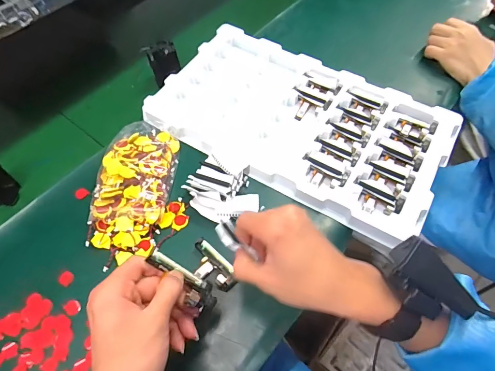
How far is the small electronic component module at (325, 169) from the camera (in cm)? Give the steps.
Edges: (307, 152), (346, 181)
Real size ≈ 6.9 cm
Size in the image = √((346 − 307)² + (181 − 152)²) = 49 px
Focal length ≈ 340 px
Depth = focal length × real size / size in the image = 340 × 6.9 / 49 = 47.9 cm
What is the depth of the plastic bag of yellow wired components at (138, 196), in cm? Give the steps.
Edges: (147, 123), (104, 271)
Real size ≈ 20.7 cm
Size in the image = √((147 − 104)² + (271 − 123)²) = 154 px
Depth = focal length × real size / size in the image = 340 × 20.7 / 154 = 45.7 cm
